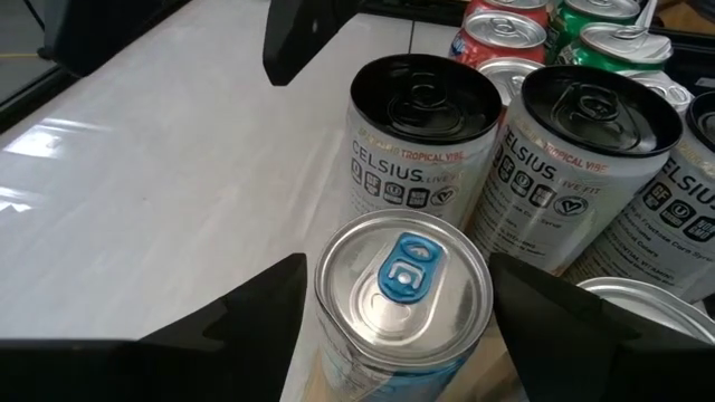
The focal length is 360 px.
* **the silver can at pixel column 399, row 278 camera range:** 0.093 m
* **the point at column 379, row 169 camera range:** 0.125 m
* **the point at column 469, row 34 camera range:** 0.239 m
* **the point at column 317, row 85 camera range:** 0.482 m
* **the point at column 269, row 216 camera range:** 0.344 m
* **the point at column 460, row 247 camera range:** 0.100 m
